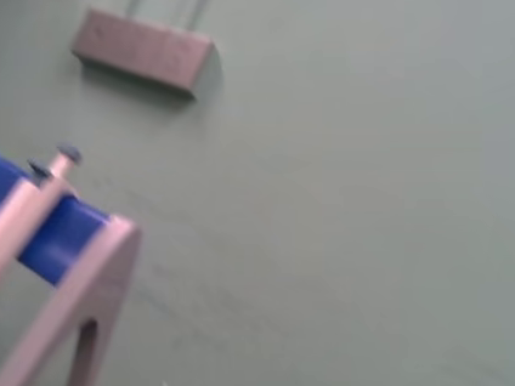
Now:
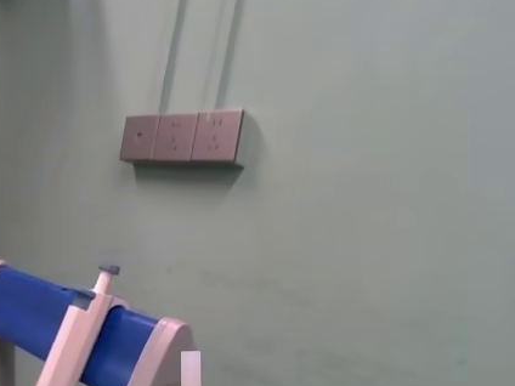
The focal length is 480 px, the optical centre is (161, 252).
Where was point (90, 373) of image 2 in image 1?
[29, 253]
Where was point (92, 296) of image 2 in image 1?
[50, 178]
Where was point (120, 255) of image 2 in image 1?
[47, 152]
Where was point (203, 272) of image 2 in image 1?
[129, 191]
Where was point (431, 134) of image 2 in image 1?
[373, 121]
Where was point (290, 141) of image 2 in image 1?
[248, 88]
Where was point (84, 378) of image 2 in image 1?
[22, 256]
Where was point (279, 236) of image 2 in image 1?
[212, 175]
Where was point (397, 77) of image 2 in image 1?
[361, 58]
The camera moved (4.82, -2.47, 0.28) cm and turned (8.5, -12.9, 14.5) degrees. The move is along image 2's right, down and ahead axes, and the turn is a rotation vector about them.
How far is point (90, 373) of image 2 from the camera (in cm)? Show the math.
Match in image 1: (29, 253)
Lens distortion: small
With the camera's turn undone = (29, 253) rotated by (-8.5, 12.9, -14.5) degrees = (151, 342)
Parallax in x = 151 - 90 = 61 px
Pixels from centre = 151 - 161 = -10 px
Depth = (focal length * move right - pixels from centre * move ahead) / parallax = (480 * 4.82 - (-10) * 0.28) / 61 = (2313.6 - (-2.8)) / 61 = 2316.4 / 61 = 38.0 cm
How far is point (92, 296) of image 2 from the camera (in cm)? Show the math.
Match in image 1: (50, 178)
Lens distortion: small
With the camera's turn undone = (50, 178) rotated by (-8.5, 12.9, -14.5) degrees = (154, 266)
Parallax in x = 154 - 92 = 62 px
Pixels from centre = 154 - 161 = -7 px
Depth = (focal length * move right - pixels from centre * move ahead) / parallax = (480 * 4.82 - (-7) * 0.28) / 62 = (2313.6 - (-1.96)) / 62 = 2315.56 / 62 = 37.3 cm
